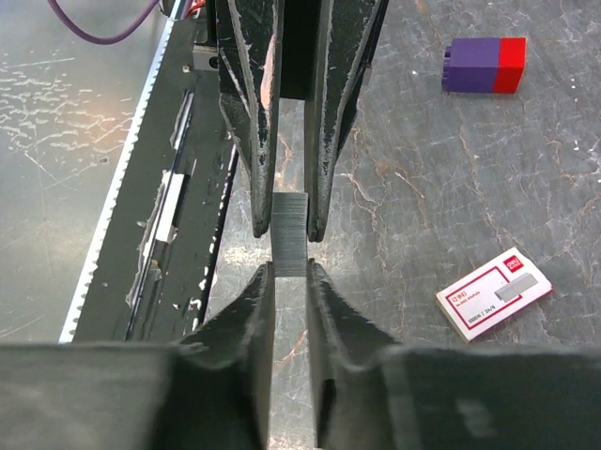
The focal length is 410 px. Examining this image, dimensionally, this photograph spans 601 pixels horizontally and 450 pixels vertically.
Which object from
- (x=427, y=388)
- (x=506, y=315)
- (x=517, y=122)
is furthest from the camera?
(x=517, y=122)

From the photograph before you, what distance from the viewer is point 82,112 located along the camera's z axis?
455 millimetres

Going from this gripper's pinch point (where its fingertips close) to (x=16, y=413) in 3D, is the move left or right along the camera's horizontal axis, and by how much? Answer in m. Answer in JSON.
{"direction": "left", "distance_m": 0.018}

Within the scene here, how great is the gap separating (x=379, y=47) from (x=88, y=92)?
33.2 cm

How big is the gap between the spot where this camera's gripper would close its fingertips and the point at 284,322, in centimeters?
17.9

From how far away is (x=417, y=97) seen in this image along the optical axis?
372mm

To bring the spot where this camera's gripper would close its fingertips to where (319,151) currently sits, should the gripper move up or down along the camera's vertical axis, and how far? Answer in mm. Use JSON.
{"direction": "up", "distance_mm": 41}

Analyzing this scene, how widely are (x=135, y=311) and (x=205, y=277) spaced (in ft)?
0.222

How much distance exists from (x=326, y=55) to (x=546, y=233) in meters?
0.254

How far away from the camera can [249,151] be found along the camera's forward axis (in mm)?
153

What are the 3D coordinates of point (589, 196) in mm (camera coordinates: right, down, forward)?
(217, -21, 305)

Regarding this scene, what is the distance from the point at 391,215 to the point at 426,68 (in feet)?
0.505

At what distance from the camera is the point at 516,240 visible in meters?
0.304

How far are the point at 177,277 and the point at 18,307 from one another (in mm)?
160

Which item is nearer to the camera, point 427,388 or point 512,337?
point 427,388

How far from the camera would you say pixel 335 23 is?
12.5cm

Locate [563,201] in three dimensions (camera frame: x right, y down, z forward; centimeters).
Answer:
(19.9, -1.8, 30.8)

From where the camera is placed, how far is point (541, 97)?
0.345 metres

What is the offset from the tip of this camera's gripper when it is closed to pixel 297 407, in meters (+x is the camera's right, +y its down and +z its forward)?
(0.001, 0.115, 0.142)

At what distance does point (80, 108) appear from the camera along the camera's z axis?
0.459 meters

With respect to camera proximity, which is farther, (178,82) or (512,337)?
(178,82)

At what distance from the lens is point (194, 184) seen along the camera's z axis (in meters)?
0.387

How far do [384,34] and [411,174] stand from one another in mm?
164

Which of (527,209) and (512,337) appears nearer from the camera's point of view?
(512,337)

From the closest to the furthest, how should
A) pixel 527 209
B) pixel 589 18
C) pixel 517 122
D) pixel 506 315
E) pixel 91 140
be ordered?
pixel 506 315 → pixel 527 209 → pixel 517 122 → pixel 589 18 → pixel 91 140

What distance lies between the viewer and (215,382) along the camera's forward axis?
1.75 inches

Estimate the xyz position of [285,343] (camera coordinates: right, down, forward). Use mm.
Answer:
(-12, 91, 311)
